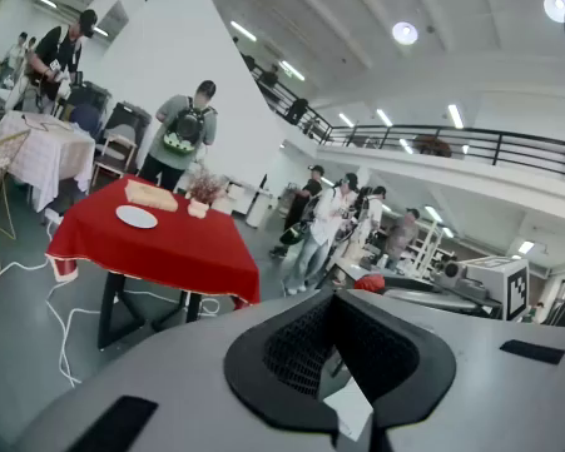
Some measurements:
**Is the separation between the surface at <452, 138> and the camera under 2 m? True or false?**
False

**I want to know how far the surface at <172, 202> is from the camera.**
0.910 m

